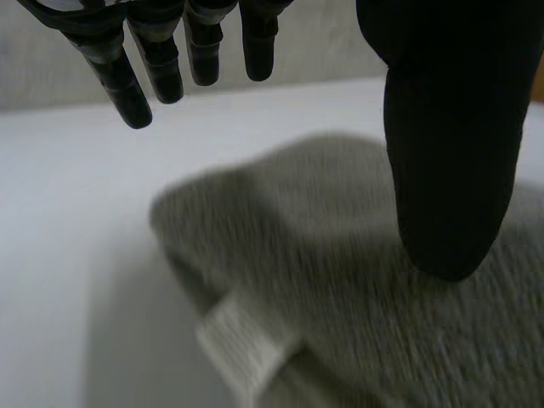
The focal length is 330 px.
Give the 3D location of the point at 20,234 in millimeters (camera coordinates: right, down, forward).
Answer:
(-196, 21, 257)

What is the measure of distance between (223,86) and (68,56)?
27.8 centimetres

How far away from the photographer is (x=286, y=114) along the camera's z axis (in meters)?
0.56

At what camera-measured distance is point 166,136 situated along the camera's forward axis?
459mm

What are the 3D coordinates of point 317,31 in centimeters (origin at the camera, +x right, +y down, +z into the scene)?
(9.8, -38.5, 72.5)

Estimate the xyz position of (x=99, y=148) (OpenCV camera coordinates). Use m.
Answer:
(-0.220, -0.074, 0.421)

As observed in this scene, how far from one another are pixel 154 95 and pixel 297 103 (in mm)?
276

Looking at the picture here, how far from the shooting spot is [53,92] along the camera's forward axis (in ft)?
1.90

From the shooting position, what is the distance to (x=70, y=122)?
0.52m

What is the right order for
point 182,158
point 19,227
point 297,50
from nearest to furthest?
point 19,227
point 182,158
point 297,50

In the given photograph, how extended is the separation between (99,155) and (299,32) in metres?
0.51

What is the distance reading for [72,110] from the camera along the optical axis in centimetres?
57.9

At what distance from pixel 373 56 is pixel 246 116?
0.45 meters

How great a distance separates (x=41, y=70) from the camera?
1.828 feet

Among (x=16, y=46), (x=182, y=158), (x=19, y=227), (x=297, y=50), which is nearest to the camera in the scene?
(x=19, y=227)

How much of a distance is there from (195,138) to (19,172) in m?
0.20

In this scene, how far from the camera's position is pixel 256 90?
2.359 feet

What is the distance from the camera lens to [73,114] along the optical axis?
56.3cm

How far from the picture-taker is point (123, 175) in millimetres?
353

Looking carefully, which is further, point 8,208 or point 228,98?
point 228,98

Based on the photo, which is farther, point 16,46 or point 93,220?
point 16,46

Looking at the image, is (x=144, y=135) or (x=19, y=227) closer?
(x=19, y=227)

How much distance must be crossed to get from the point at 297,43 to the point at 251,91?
147 millimetres
